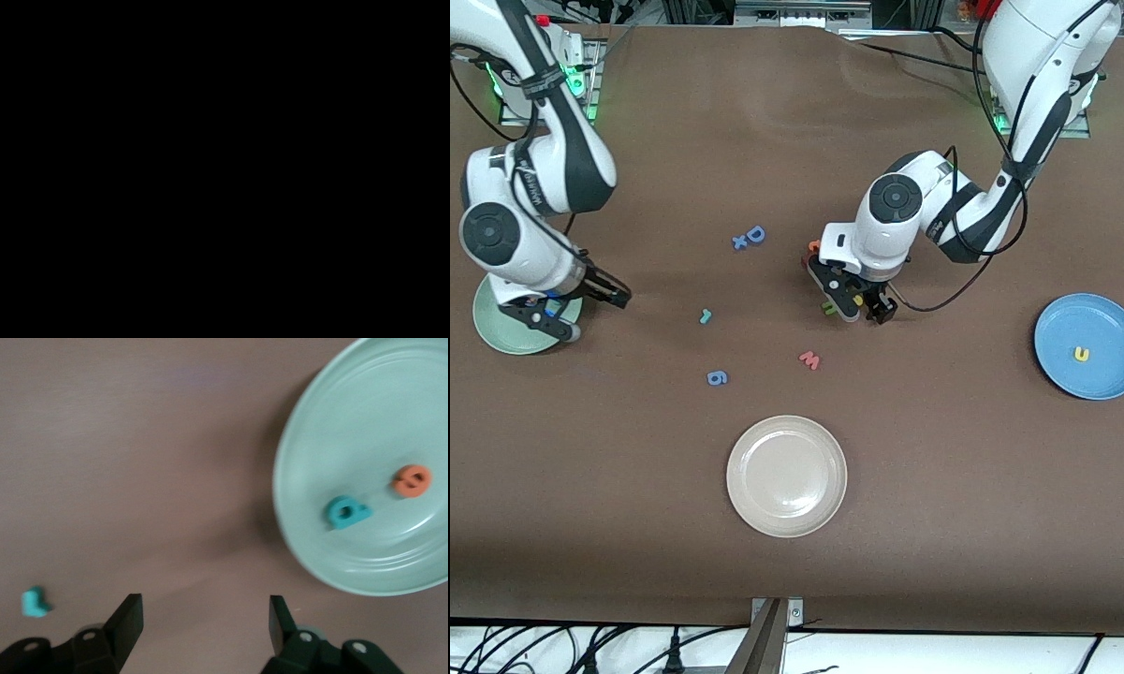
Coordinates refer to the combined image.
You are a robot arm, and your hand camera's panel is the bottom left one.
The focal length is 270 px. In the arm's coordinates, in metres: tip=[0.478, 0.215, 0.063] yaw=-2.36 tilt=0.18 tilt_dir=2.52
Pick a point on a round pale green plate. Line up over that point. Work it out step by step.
Round pale green plate: at (336, 429)
Going straight down, the gripper lands at: (209, 552)
Error right in the image ≈ 0.094 m
Error up in the image ≈ 0.101 m
Image right, in the arm's axes = (cos(yaw), sin(yaw)) = (cos(-2.36), sin(-2.36)) = (-0.710, -0.704)
Image up, in the arm's axes = (-sin(yaw), cos(yaw)) = (0.704, -0.710)
Move = error right * image right + error up * image up = 0.094 * (-0.710, -0.704) + 0.101 * (0.704, -0.710) = (0.004, -0.138) m
New position = tip + move = (0.478, 0.215) + (0.004, -0.138) = (0.482, 0.077) m
Length of the move = sqrt(0.004^2 + (-0.138)^2) = 0.138 m
Lined up before the move (within 0.02 m)? 0.138 >= 0.02, so no
